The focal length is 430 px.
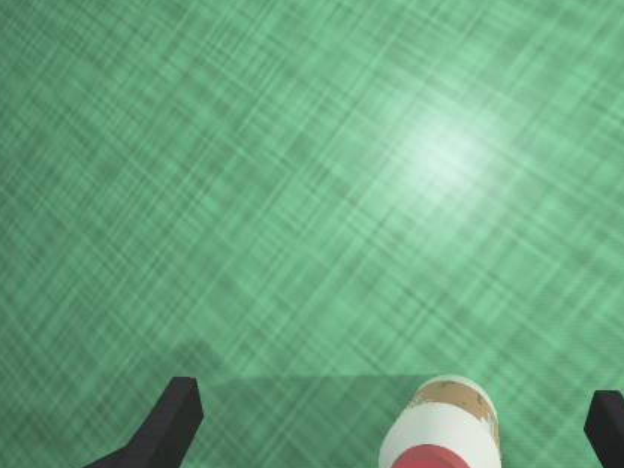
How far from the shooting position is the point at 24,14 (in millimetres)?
362

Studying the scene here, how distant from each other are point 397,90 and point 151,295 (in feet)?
0.638

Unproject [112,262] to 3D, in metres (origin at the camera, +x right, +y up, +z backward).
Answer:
(-0.127, -0.019, -0.300)

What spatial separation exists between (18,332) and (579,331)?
1.154ft

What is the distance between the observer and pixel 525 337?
0.197 metres

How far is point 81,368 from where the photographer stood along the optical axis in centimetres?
29.8

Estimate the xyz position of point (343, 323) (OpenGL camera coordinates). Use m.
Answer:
(0.018, -0.049, -0.234)

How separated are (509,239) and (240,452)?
0.188 m

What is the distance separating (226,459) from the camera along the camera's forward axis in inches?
9.87

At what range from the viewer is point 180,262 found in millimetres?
279

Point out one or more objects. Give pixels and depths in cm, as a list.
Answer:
- bottle (442, 449): 13.0 cm

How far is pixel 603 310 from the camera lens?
0.185 meters

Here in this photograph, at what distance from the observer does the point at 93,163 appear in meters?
0.317

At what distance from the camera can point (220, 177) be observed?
0.905ft

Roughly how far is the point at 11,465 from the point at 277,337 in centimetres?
21.0
